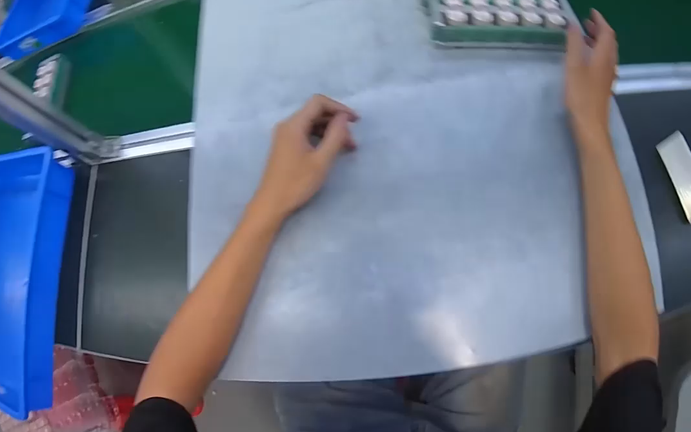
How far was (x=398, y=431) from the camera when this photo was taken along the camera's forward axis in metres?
0.501

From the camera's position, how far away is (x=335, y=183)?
434mm

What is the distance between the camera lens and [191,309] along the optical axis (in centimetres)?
36.3

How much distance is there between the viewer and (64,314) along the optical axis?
47.2 cm

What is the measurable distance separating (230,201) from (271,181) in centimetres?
8.8

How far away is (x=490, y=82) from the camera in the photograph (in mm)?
436

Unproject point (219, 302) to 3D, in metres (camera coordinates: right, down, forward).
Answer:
(-0.121, 0.088, 0.372)

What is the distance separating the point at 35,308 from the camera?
0.426 m

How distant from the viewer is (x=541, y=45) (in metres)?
0.419

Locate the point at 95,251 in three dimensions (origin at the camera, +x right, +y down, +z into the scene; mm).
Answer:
(-363, 64, 500)

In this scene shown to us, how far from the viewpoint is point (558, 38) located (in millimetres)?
414

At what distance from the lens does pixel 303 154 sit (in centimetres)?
38.6

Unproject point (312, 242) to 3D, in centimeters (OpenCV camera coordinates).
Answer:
(-3.4, 2.9, 42.0)
